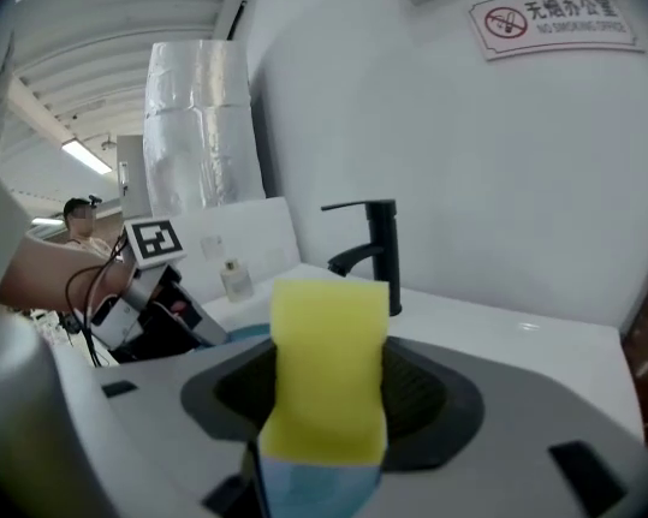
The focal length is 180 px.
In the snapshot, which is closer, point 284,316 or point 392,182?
point 284,316

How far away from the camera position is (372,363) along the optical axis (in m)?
0.094

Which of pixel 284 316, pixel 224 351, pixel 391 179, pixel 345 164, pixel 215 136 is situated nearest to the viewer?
pixel 224 351

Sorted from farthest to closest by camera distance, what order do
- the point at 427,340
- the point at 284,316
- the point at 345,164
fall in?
the point at 345,164, the point at 427,340, the point at 284,316

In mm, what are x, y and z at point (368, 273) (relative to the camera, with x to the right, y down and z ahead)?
(105, 35, 422)

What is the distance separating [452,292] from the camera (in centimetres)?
27.3

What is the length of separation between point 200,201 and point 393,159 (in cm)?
52.9

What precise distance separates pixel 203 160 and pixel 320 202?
0.385m

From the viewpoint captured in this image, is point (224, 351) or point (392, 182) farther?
point (392, 182)

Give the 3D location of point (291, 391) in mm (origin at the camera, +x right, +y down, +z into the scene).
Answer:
(-19, 77, 92)

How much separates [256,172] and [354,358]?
62.3 cm

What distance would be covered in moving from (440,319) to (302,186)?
493mm

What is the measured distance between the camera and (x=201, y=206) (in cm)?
47.1

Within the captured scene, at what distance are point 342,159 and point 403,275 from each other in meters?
0.292

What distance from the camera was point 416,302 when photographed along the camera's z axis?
0.283m

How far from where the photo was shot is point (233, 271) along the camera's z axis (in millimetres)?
406

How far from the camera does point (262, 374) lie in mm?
83

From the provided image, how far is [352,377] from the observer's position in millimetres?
92

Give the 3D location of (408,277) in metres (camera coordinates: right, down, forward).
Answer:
(0.166, 0.037, 0.338)

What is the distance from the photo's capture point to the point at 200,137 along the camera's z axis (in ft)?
1.394

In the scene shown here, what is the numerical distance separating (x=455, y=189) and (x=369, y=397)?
11.29 inches

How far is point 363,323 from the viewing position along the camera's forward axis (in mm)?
97

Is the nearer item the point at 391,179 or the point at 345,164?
the point at 391,179
